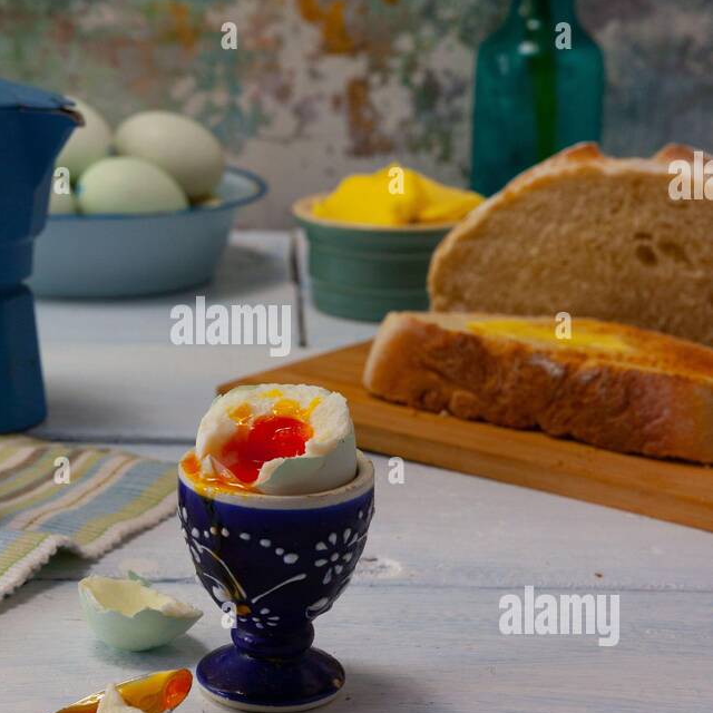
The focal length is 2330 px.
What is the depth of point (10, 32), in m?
1.132
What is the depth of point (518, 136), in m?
1.012
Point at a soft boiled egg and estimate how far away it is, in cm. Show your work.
Position in the image: (275, 441)
Edge pixels: (184, 461), (354, 435)
Size in pixels = √((354 − 184)² + (461 − 435)²) = 172 px
True size ≈ 4.5 cm
Depth = focal length × true size / size in pixels = 2330 × 4.5 / 172 = 61.0 cm
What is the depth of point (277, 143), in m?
1.143
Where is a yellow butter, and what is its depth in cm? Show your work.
Position in the image: (394, 199)
Edge pixels: (312, 206), (481, 198)
Size in pixels = √((481 − 312)² + (206 − 198)²) = 169 px
True size ≈ 6.8 cm
Depth = focal length × true size / size in pixels = 2330 × 6.8 / 169 = 93.8 cm
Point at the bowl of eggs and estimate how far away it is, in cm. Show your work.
Position in the image: (138, 207)
Edge pixels: (30, 282), (223, 152)
Size in pixels = √((223 − 30)² + (282 − 152)²) = 233 px
True size ≈ 9.5 cm
Depth = focal length × true size / size in pixels = 2330 × 9.5 / 233 = 95.0 cm
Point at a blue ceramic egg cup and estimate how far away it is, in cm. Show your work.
Position in the image: (273, 586)
Edge pixels: (259, 711), (286, 497)
Size in pixels = √((286 − 259)² + (711 − 497)²) = 216 px
True size ≈ 5.6 cm
Depth = focal length × true size / size in pixels = 2330 × 5.6 / 216 = 60.4 cm
